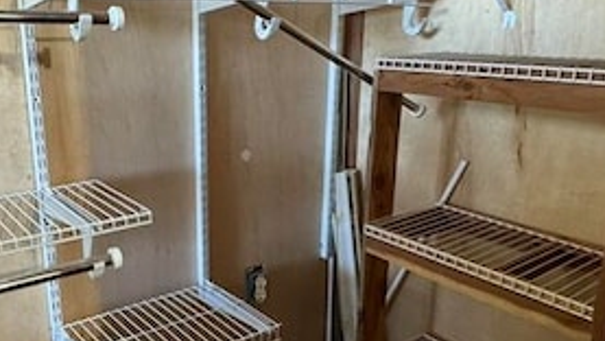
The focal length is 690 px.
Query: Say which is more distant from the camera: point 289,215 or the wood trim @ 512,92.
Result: Point 289,215, by depth.
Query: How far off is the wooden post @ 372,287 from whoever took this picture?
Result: Maybe 1.79 m.
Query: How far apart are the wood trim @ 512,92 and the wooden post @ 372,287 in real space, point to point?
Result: The distance is about 0.64 m.
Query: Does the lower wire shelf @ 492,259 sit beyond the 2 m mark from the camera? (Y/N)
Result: N
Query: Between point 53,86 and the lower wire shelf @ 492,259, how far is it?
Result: Best guess: 1.08 m.
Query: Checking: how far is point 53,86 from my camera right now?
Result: 1.58 m or so.
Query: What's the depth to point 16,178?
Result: Looks like 1.58 m.
